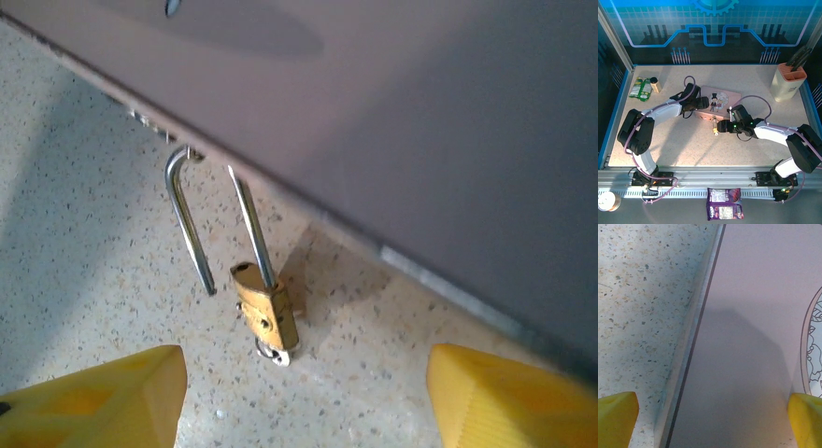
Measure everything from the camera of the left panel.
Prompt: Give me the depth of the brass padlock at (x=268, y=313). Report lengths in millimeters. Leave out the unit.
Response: 132

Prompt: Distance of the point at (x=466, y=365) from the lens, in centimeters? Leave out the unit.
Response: 7.6

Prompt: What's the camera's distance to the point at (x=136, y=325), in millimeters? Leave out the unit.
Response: 201

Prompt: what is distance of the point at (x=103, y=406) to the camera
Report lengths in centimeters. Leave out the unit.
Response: 6.3

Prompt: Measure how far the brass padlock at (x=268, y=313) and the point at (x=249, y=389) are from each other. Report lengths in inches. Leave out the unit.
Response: 2.0

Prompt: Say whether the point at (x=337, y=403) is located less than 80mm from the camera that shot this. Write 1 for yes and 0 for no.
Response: 0

